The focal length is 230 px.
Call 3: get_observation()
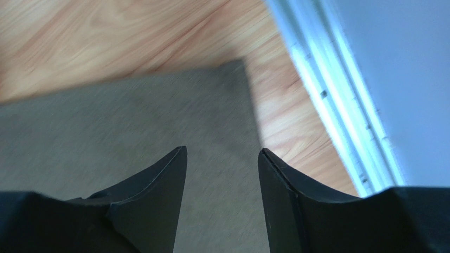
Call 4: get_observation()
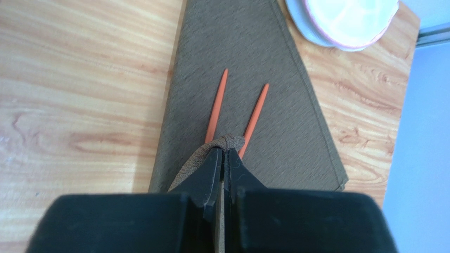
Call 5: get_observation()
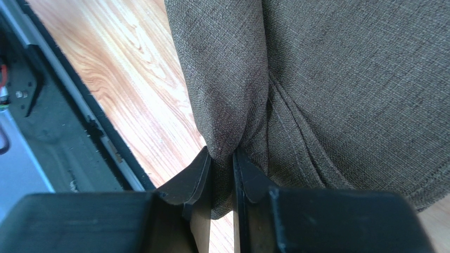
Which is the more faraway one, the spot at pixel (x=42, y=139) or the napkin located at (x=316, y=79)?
The spot at pixel (x=42, y=139)
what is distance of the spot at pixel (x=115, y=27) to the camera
19.8 cm
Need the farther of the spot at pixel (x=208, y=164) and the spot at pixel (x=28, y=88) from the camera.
The spot at pixel (x=28, y=88)
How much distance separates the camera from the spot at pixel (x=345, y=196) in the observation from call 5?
3.3 cm
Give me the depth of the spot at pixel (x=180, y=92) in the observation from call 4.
23.7 cm
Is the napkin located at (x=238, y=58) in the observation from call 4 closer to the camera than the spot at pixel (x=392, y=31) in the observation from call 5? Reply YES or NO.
NO
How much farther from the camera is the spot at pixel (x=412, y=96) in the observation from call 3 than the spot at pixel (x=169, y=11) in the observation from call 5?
7.6 cm
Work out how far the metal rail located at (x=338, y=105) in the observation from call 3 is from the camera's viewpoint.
21.1 cm
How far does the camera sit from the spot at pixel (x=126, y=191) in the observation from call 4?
22.2 cm
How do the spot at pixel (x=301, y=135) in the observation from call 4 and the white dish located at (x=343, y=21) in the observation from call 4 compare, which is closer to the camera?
The white dish located at (x=343, y=21) in the observation from call 4
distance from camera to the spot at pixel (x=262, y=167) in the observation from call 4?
29.9 cm
